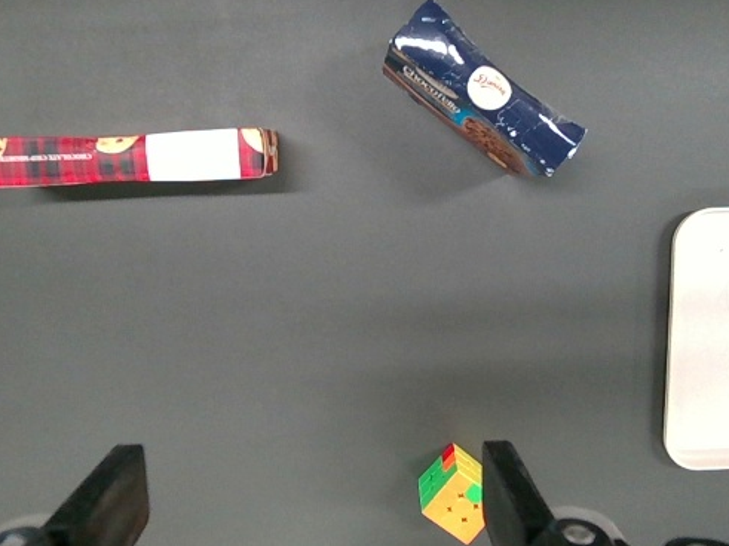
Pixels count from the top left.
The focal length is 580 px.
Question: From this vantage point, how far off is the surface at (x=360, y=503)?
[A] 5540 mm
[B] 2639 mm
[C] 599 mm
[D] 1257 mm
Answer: [C] 599 mm

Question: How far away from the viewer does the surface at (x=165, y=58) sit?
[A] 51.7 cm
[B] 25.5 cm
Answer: [A] 51.7 cm

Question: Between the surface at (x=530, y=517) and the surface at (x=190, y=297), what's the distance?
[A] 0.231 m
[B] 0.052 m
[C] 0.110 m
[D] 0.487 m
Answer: [D] 0.487 m

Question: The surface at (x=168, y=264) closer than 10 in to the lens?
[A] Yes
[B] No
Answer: [B] No

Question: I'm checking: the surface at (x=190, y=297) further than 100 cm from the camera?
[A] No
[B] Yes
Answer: [A] No

